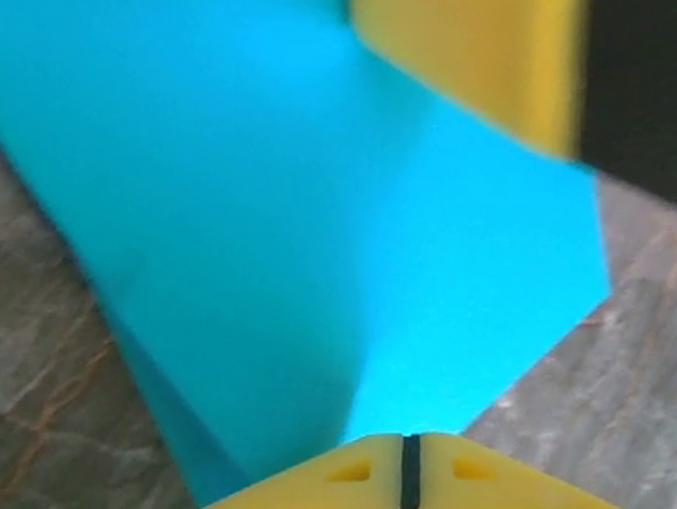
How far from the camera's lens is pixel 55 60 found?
7.5 centimetres

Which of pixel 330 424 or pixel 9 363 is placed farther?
pixel 330 424

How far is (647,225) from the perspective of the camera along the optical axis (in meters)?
0.157

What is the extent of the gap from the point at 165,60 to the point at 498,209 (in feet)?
0.212

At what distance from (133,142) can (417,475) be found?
0.159 feet

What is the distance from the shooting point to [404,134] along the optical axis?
10.6 centimetres

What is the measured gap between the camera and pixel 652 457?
181 mm

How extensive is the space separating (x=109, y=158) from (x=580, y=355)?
108 millimetres

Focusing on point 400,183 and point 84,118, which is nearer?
point 84,118

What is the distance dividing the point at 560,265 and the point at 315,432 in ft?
0.199

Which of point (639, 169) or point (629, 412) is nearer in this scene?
point (639, 169)

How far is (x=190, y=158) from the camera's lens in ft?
0.282

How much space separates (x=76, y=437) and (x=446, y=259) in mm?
61

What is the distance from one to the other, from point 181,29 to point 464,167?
0.052 metres

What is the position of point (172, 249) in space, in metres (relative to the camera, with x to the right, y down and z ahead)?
(-0.020, -0.001, 0.087)

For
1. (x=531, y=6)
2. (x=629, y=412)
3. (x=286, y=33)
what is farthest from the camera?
(x=629, y=412)

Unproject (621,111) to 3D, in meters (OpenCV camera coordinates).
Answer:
(0.028, -0.014, 0.067)

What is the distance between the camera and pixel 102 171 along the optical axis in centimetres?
8.0

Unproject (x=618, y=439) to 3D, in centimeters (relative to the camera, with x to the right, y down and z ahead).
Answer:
(6.7, 4.4, 16.8)

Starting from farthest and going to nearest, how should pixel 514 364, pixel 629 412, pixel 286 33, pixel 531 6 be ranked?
pixel 629 412 → pixel 514 364 → pixel 286 33 → pixel 531 6

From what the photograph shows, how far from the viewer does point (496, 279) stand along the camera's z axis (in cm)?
12.7

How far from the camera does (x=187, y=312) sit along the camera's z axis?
0.090 meters

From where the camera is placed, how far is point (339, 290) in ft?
0.343
